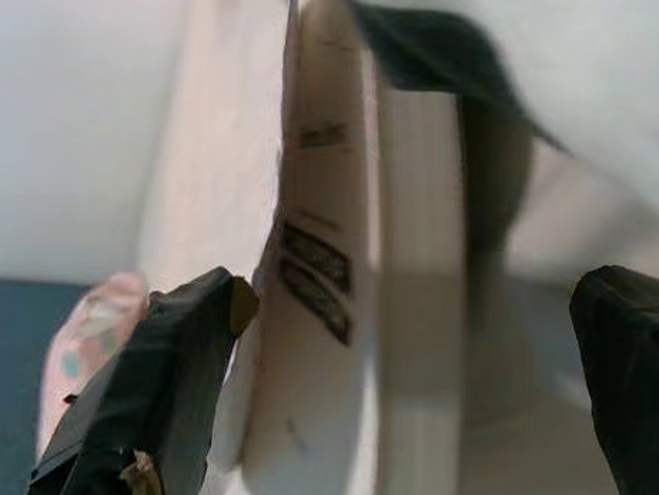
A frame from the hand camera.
Input: Can you tell how far the spot at x=365, y=300 is from the camera?
Output: 0.120 m
Input: Can you tell how far the spot at x=76, y=461 is from the camera?
Output: 0.065 m
Input: Can you tell how far the spot at x=454, y=248 is from the camera?
Output: 0.120 m
Input: Can you tell how far the spot at x=103, y=422 is from the camera?
Output: 0.069 m
Input: Can you tell how far the spot at x=226, y=318 is from the camera?
Output: 0.104 m
